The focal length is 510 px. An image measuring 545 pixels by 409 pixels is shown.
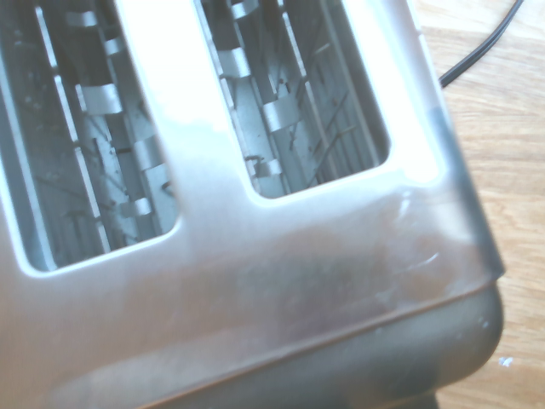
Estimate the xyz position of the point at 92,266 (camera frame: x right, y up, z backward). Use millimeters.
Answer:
(-43, -15, -125)

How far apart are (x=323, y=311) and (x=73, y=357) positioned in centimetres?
6.0

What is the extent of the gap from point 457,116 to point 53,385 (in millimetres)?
277

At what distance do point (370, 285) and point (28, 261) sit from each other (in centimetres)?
8.5

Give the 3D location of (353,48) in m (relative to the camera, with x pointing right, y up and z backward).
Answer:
(0.023, 0.044, -0.146)

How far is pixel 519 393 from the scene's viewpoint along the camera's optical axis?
0.31 meters

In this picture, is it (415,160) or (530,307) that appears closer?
(415,160)

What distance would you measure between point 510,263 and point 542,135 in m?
0.08

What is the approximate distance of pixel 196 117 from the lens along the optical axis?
0.13 meters

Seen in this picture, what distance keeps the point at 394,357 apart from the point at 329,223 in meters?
0.04

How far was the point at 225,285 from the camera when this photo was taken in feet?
0.41

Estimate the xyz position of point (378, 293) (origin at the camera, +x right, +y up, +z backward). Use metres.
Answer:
(0.026, -0.022, -0.128)

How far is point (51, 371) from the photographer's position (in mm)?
122

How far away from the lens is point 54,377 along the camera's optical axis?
0.399ft

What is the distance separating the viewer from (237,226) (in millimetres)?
128

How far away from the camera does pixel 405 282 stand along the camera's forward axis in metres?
0.13

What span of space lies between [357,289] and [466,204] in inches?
1.46

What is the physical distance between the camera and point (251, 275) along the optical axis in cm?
12.7

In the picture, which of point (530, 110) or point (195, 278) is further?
point (530, 110)

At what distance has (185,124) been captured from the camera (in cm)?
13.0
